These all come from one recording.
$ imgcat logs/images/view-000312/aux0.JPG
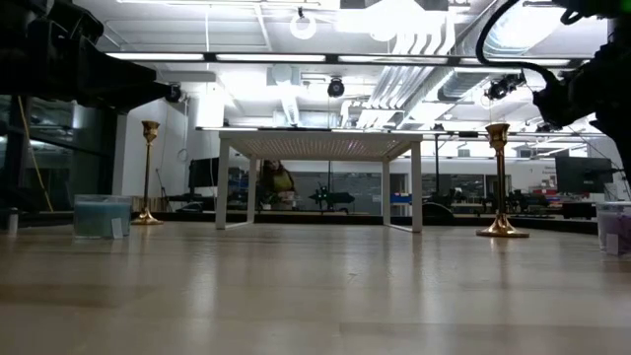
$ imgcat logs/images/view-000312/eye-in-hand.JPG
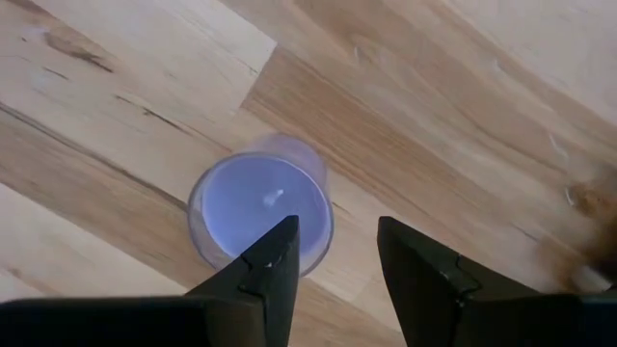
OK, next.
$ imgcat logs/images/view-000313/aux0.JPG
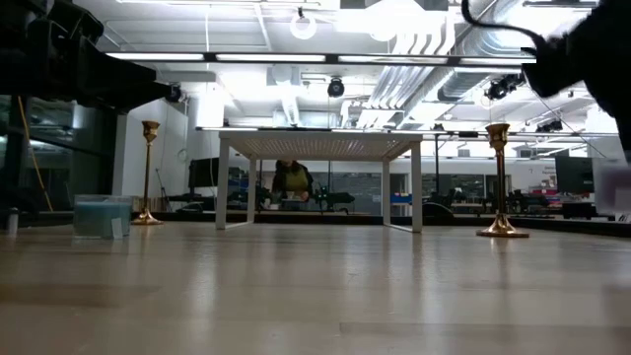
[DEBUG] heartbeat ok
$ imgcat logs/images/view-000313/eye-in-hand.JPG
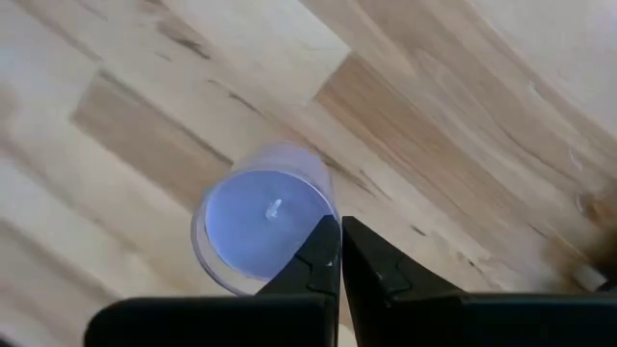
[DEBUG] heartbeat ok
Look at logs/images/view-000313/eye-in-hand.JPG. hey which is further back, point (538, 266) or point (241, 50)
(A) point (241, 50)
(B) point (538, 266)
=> (B) point (538, 266)
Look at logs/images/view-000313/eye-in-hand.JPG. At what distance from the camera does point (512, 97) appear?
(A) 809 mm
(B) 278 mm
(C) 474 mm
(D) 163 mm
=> (D) 163 mm
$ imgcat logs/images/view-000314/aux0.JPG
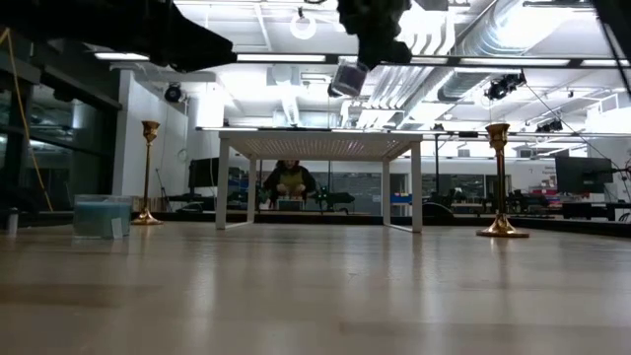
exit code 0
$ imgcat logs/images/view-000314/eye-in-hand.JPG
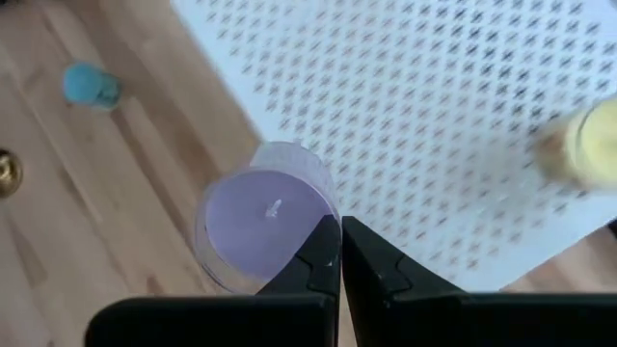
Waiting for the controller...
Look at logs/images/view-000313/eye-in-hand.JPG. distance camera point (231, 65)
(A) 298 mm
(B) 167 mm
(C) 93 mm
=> (B) 167 mm
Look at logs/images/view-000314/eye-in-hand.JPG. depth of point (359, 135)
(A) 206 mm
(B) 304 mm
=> (A) 206 mm
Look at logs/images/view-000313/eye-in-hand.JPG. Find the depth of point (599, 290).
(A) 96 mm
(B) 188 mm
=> (B) 188 mm
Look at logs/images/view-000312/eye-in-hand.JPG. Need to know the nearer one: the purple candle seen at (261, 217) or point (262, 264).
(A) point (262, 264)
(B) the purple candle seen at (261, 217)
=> (A) point (262, 264)
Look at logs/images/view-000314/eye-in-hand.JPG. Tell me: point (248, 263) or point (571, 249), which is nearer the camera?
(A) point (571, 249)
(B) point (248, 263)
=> (B) point (248, 263)
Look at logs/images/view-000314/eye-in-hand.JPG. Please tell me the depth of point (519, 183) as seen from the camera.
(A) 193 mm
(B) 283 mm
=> (A) 193 mm
